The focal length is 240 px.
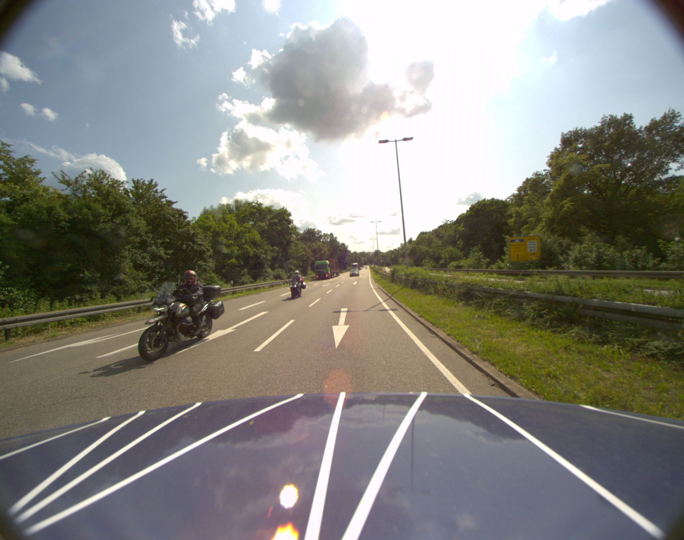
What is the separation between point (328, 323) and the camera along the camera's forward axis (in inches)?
301

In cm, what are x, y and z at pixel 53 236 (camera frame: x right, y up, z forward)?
(-1224, 152, 1014)

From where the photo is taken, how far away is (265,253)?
3532 centimetres

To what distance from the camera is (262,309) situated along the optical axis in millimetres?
11561

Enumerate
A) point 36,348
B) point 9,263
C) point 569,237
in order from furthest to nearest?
point 569,237
point 9,263
point 36,348

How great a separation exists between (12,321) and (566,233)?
37.2 metres

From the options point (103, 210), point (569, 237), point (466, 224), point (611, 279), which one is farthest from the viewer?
point (466, 224)

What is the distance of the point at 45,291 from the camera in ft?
33.9

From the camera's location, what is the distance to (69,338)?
7.54 meters

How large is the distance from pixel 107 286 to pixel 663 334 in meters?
18.9

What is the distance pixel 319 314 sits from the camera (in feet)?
30.5

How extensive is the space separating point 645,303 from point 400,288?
12.2 m

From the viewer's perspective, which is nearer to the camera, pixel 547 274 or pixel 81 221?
pixel 81 221

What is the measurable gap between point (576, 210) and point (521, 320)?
99.7 feet

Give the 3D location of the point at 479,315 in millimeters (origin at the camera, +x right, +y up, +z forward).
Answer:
(3783, -1200, 6684)

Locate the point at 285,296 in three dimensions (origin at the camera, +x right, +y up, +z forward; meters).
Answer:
(-4.06, -1.70, 16.93)

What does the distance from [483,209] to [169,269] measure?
6294cm

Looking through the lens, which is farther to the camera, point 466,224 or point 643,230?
point 466,224

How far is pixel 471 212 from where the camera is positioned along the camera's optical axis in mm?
60162

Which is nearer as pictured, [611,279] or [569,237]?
[611,279]

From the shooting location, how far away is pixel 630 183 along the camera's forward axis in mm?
26961

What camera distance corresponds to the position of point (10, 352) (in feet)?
20.6

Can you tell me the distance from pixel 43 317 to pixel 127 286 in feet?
18.8
